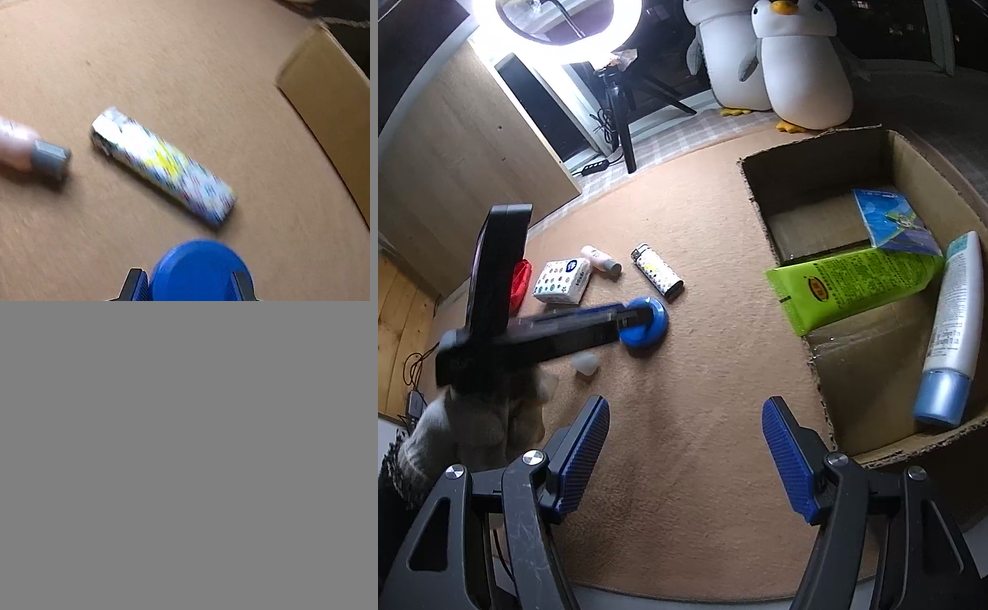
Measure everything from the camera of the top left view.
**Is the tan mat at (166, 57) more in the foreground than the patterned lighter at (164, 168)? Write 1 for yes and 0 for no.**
0

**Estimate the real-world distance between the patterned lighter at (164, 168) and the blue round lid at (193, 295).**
Measured point to point, the patterned lighter at (164, 168) and the blue round lid at (193, 295) are 6.7 cm apart.

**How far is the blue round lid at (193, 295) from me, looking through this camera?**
Seen from the camera, the blue round lid at (193, 295) lies at a depth of 11.7 cm.

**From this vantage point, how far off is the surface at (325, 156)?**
The surface at (325, 156) appears at a camera distance of 21.0 cm.

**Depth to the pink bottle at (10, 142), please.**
In camera coordinates, the pink bottle at (10, 142) has a depth of 13.3 cm.

